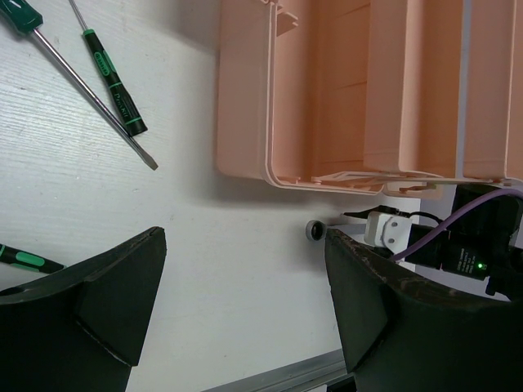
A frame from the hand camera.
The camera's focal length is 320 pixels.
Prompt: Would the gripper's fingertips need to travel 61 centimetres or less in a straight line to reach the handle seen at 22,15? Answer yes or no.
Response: yes

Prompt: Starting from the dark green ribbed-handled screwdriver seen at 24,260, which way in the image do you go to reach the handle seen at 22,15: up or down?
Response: up

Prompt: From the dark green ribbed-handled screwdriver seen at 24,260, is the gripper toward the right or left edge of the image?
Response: right

